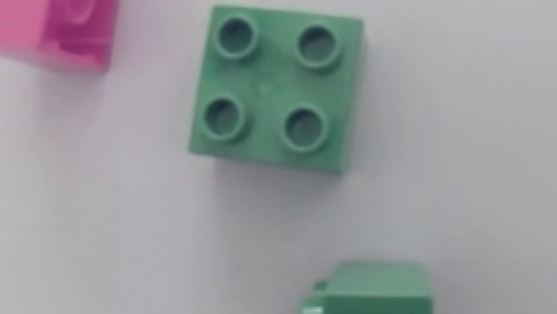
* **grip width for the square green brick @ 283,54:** 31 mm.
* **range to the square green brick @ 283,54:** 105 mm.
